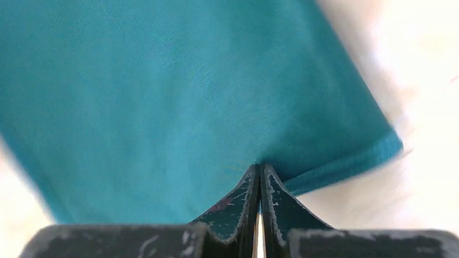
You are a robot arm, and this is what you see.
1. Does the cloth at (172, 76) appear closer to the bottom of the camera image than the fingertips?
No
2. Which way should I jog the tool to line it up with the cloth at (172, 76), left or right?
Left
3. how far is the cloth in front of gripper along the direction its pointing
Around 0.040m
